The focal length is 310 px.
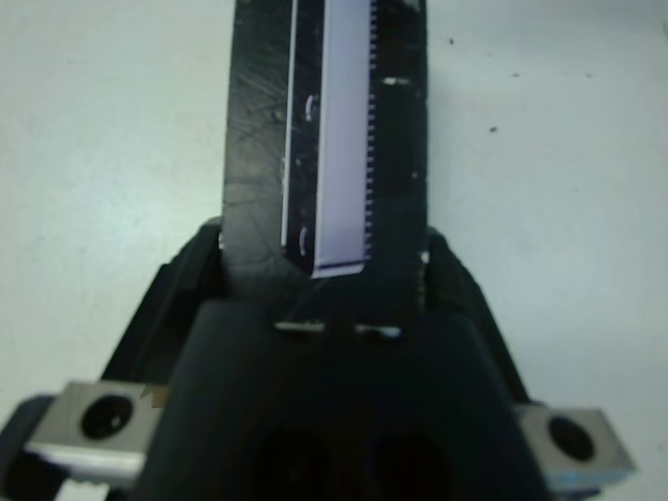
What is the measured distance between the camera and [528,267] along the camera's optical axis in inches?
4.24

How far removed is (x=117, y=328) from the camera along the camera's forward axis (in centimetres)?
8.9

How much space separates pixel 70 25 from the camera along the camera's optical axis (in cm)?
9.8

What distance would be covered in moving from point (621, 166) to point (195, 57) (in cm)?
16.1

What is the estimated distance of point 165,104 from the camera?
99 millimetres

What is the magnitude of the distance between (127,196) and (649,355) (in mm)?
186

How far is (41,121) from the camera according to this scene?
0.308ft

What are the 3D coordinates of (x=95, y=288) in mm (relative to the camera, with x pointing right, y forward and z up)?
(-65, 90, -11)

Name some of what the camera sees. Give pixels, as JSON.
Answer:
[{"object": "lid", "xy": [329, 125]}]

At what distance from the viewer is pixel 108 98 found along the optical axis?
0.317 ft

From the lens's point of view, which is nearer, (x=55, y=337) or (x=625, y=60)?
(x=55, y=337)

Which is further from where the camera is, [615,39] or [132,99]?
[615,39]

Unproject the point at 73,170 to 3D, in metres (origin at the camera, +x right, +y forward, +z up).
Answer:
(-0.075, 0.093, 0.025)

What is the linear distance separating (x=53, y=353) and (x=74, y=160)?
0.06 m

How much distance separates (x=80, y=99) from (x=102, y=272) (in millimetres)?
56

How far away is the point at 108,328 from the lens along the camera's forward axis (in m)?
0.09

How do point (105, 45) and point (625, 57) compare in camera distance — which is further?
point (625, 57)

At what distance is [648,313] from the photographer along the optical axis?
0.11 metres
